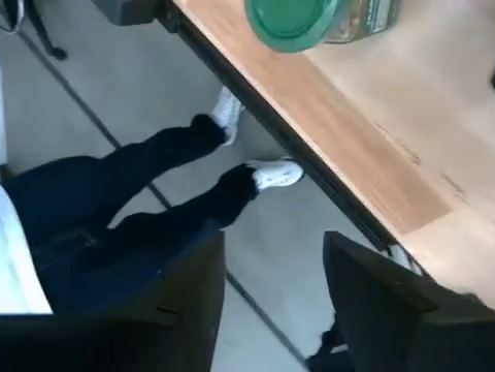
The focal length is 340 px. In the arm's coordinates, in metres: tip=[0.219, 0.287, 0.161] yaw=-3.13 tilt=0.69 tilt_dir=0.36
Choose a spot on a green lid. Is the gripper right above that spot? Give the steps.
Green lid: at (291, 22)
Going straight down, the gripper lands at: (417, 104)
Offset right in the picture ≈ -0.036 m
Offset up in the picture ≈ 0.057 m
Picture right, in the arm's axes = (cos(yaw), sin(yaw)) = (cos(-3.13), sin(-3.13)) = (-1.000, -0.012)
Picture up, in the arm's axes = (-sin(yaw), cos(yaw)) = (0.012, -1.000)
Move = offset right × picture right + offset up × picture up = -0.036 × (-1.000, -0.012) + 0.057 × (0.012, -1.000) = (0.037, -0.057) m
Target = tip + move = (0.219, 0.287) + (0.037, -0.057) = (0.256, 0.230) m
Length of the move = √(0.037² + (-0.057)²) = 0.068 m
Lined up (within 0.02 m)? 0.068 ≥ 0.02, so no
